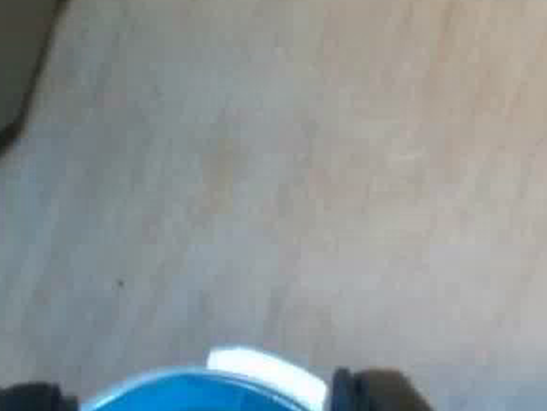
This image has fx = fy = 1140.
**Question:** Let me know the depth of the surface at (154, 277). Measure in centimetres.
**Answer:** Around 25.2 centimetres

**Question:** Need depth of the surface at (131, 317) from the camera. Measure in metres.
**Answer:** Around 0.250 metres

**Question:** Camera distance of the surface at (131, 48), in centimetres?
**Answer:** Around 26.8 centimetres

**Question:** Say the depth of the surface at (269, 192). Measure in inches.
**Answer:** Around 10.1 inches

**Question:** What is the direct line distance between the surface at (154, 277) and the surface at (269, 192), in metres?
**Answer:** Around 0.032 metres

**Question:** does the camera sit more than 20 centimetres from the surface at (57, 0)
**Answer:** Yes

